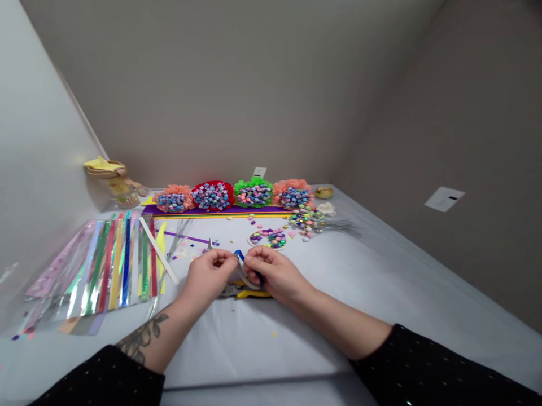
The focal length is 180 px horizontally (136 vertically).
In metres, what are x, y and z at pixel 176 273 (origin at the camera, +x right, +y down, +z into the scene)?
(-0.185, 0.189, 0.319)

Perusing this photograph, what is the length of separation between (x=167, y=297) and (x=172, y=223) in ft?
0.758

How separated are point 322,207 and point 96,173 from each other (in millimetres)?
625

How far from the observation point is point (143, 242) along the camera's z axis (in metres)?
0.348

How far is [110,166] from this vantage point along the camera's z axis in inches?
14.16

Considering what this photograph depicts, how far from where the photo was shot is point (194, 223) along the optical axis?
45.0 cm

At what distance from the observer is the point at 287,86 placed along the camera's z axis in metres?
0.949

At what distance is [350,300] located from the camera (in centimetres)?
35.9

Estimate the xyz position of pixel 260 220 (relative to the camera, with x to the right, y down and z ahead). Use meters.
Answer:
(-0.032, 0.064, 0.501)

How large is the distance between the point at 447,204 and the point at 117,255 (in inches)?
27.22

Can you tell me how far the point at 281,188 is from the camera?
54.4 centimetres

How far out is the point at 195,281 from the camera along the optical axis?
23.9 centimetres

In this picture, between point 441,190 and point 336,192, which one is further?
point 336,192

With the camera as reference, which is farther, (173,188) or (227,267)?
(173,188)

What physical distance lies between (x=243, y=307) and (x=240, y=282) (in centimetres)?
4.8

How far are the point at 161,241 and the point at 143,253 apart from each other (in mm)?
52

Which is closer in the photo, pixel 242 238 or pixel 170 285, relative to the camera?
pixel 170 285

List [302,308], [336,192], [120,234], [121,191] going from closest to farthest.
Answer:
[302,308] < [120,234] < [121,191] < [336,192]

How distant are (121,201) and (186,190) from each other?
200 mm

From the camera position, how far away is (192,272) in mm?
255

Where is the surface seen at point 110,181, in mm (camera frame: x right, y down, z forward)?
(-421, -76, 381)

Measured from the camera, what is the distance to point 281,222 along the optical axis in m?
0.510

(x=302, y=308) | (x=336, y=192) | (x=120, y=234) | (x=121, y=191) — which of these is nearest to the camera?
(x=302, y=308)
